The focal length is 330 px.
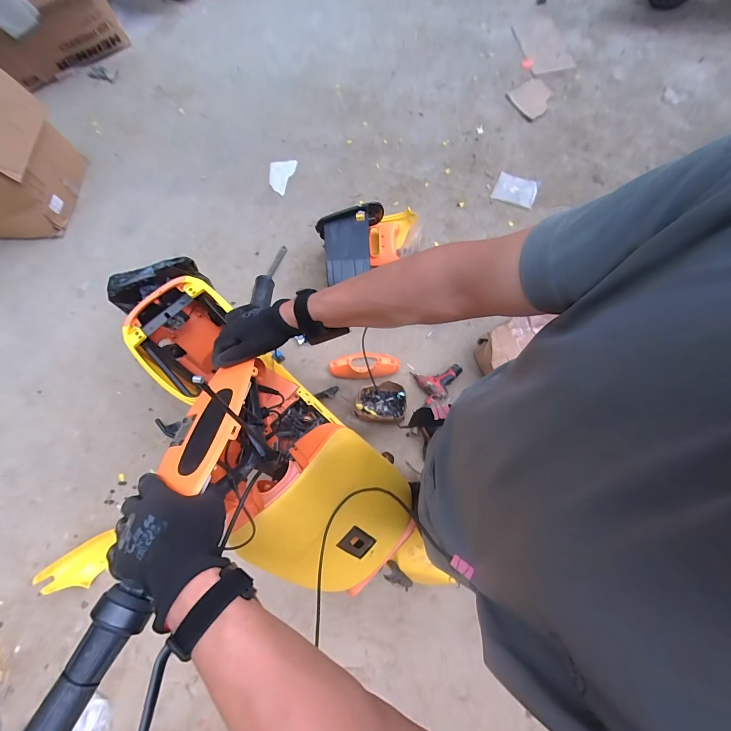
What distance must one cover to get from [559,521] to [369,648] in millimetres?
1365

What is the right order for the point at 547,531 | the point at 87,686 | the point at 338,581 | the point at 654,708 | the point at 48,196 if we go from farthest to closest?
the point at 48,196 > the point at 338,581 > the point at 87,686 > the point at 547,531 > the point at 654,708

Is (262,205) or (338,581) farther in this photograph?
(262,205)

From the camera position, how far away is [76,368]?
1.577m

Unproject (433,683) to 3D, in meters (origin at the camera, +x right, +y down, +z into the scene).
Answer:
(0.240, 1.120, 1.154)

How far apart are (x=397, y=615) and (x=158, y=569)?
48.38 inches

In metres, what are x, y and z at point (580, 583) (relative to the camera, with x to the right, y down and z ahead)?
(0.122, 0.124, 0.185)

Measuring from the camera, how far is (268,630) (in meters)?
0.255

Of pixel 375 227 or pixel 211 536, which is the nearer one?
pixel 211 536

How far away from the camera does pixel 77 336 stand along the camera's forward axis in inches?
64.07

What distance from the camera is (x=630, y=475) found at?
0.171 metres

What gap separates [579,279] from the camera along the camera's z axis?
250 mm

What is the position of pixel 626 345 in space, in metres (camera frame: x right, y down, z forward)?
(0.158, -0.012, 0.198)

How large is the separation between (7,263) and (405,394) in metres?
2.212

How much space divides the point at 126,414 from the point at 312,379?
866 mm

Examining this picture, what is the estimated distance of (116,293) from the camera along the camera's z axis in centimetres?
90.9

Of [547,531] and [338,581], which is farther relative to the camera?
[338,581]

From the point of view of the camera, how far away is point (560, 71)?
2.039 metres

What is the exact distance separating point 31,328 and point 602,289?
2.346 m

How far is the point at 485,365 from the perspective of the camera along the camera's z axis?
4.497 ft

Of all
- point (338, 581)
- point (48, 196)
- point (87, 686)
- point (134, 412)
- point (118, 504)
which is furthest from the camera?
point (48, 196)

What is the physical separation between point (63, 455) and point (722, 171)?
2.050 metres

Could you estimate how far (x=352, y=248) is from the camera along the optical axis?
57.57 inches
